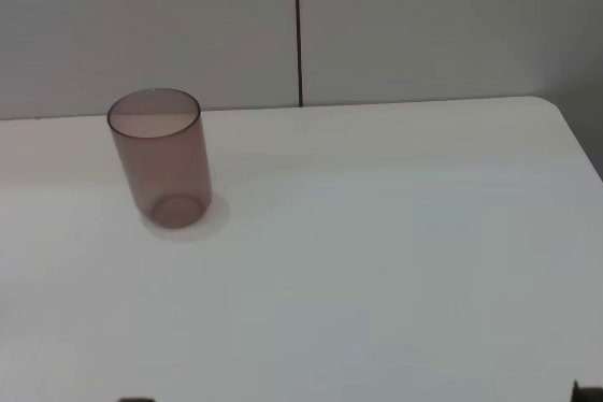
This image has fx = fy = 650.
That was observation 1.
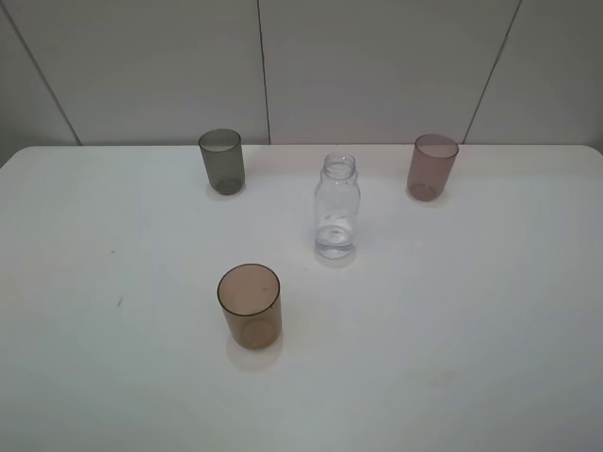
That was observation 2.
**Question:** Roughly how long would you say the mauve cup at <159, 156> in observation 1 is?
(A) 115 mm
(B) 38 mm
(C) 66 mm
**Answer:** A

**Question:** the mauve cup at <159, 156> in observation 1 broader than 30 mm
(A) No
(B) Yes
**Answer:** B

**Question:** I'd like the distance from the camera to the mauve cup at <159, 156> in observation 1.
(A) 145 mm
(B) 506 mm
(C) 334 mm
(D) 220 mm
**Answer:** B

